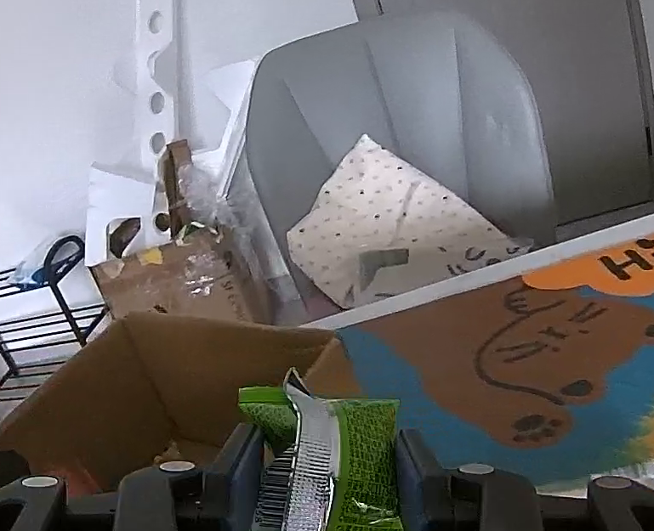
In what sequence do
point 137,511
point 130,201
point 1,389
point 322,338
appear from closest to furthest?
point 137,511 < point 322,338 < point 130,201 < point 1,389

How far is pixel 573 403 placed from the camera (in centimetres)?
33.3

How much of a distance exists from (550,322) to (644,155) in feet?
5.858

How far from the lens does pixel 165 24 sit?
5.431 feet

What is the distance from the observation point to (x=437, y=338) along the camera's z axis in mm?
433

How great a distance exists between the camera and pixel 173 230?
1700 mm

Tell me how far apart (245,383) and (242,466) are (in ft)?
0.729

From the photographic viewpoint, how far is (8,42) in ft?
5.549

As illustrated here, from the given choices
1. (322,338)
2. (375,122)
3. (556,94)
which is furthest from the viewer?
(556,94)

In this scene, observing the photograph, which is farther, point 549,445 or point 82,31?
point 82,31

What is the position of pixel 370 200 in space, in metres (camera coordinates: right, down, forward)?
(0.067, -0.101, 0.978)

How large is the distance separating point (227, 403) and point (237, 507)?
25.1 cm

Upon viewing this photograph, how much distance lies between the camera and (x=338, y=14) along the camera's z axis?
1.709 metres

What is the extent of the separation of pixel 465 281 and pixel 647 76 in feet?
5.511

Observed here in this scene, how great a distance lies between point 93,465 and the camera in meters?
0.335

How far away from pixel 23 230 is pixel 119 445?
1.834 meters

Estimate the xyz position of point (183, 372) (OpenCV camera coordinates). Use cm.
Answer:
(-8.1, 6.0, 35.2)

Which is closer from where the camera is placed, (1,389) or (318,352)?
(318,352)

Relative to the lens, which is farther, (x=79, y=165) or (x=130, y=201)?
(x=79, y=165)

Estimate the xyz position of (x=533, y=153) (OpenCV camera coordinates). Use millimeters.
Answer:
(316, -174, 933)

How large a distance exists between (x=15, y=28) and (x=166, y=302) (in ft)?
3.168

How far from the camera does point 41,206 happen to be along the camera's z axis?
1.911m

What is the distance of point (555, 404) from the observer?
33.7 centimetres
